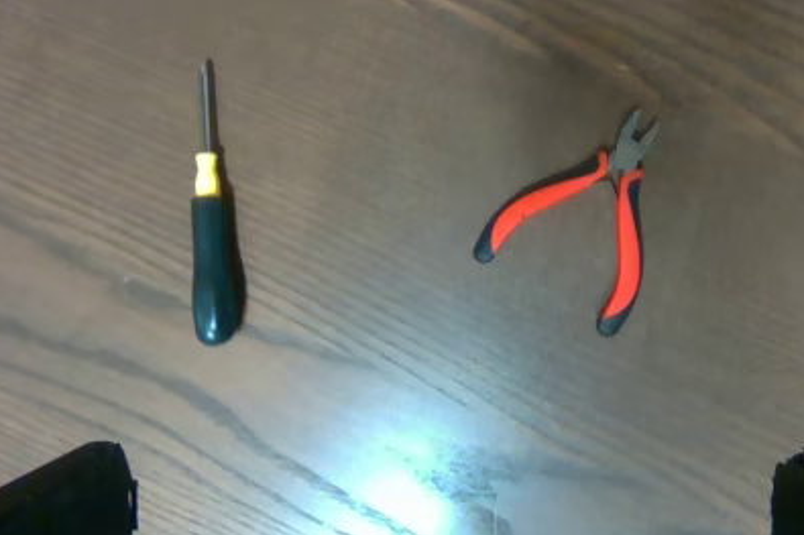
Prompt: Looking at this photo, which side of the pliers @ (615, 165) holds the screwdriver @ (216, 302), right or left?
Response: left

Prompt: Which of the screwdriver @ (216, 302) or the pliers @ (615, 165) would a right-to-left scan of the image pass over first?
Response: the pliers

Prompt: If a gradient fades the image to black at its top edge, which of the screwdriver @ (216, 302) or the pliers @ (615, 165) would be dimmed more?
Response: the pliers

